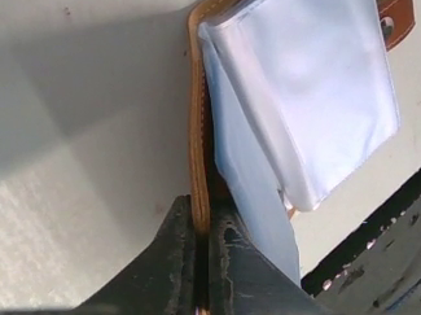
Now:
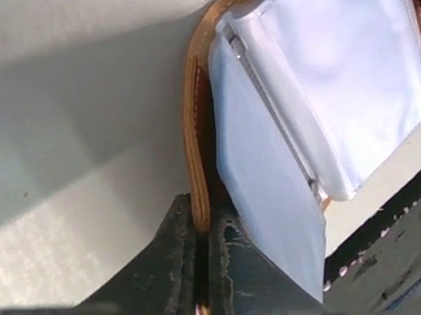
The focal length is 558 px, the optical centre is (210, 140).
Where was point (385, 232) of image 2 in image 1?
[371, 244]
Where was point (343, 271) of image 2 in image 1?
[327, 285]
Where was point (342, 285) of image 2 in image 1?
[327, 298]
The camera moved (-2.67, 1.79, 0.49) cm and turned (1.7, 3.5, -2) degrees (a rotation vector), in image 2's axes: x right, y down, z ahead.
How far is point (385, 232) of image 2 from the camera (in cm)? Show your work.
In image 1: (371, 244)
Lens distortion: small
Corrected for the turn = (371, 244) rotated by (-1.7, -3.5, 2) degrees = (332, 264)
Disparity in x = 332 - 385 = -53 px
Pixels from centre = 332 - 210 = 122 px
Depth = (focal length * move right - pixels from centre * move ahead) / disparity = (558 * (-2.67) - 122 * 0.49) / (-53) = (-1489.86 - 59.78) / (-53) = -1549.64 / (-53) = 29.2 cm
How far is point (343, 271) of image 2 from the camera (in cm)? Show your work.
In image 1: (327, 285)
Lens distortion: small
Corrected for the turn = (327, 285) rotated by (-1.7, -3.5, 2) degrees = (287, 305)
Disparity in x = 287 - 343 = -56 px
Pixels from centre = 287 - 210 = 77 px
Depth = (focal length * move right - pixels from centre * move ahead) / disparity = (558 * (-2.67) - 77 * 0.49) / (-56) = (-1489.86 - 37.73) / (-56) = -1527.59 / (-56) = 27.3 cm
